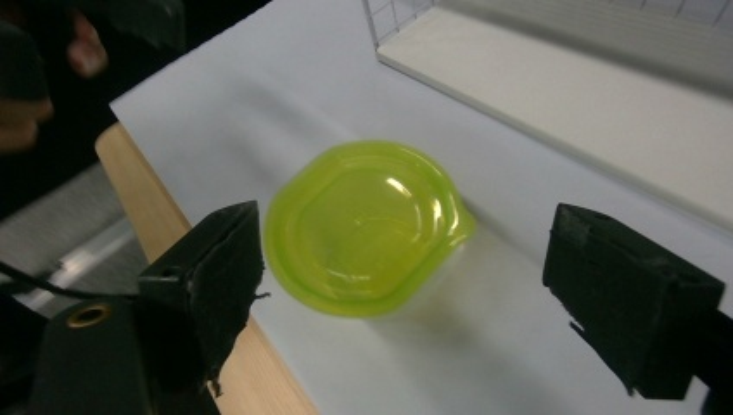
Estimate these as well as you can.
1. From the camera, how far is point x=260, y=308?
around 252 millimeters
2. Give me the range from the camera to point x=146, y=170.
around 372 millimeters
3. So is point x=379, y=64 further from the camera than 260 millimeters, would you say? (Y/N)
Y
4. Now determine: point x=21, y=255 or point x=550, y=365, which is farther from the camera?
point x=21, y=255
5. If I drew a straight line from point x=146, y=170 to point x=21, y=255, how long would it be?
around 1357 millimeters
